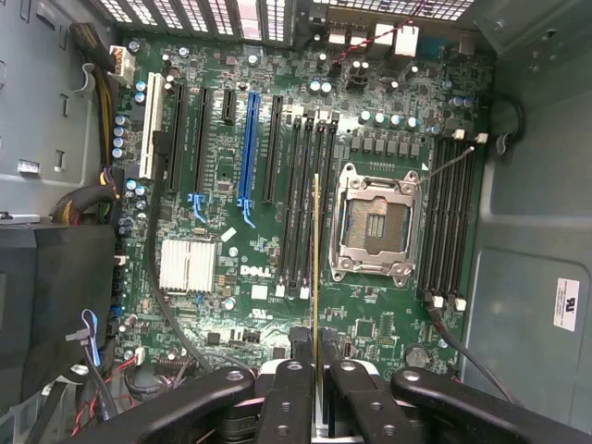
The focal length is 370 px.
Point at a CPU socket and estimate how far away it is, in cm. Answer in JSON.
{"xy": [376, 215], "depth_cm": 31.9}
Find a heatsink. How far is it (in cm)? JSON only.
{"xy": [188, 263], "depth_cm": 31.1}
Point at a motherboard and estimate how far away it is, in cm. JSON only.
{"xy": [255, 119], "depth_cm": 31.0}
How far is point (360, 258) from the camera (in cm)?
31.8
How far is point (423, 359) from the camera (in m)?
0.326
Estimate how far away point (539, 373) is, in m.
0.237
